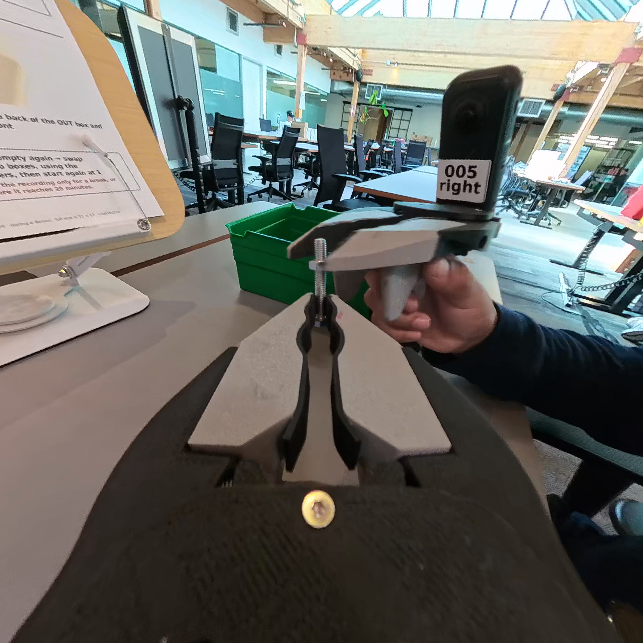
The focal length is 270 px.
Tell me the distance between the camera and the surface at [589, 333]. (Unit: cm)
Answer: 201.8 cm
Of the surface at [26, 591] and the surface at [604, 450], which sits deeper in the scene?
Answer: the surface at [604, 450]
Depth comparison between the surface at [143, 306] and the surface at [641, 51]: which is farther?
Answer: the surface at [641, 51]
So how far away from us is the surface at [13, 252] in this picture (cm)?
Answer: 20.7 cm
